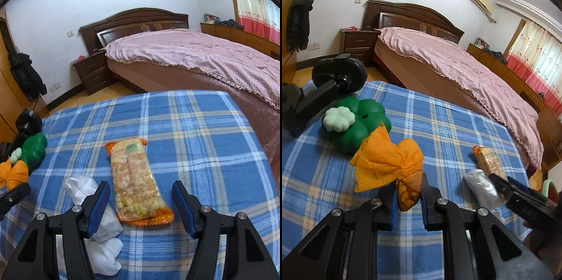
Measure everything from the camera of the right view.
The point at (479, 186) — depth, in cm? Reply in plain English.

The point at (479, 186) is at a depth of 15.8 cm.

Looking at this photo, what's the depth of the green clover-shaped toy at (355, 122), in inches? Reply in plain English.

The distance from the camera to the green clover-shaped toy at (355, 122) is 5.5 in.

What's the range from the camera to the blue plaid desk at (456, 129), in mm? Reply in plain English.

From the viewpoint of this photo, the blue plaid desk at (456, 129) is 252 mm away.

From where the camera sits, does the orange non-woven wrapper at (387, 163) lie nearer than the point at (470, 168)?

yes

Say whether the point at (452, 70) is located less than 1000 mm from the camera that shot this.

yes

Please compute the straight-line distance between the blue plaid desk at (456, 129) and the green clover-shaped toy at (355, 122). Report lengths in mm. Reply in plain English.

The 3D distance between the blue plaid desk at (456, 129) and the green clover-shaped toy at (355, 122) comes to 183 mm.

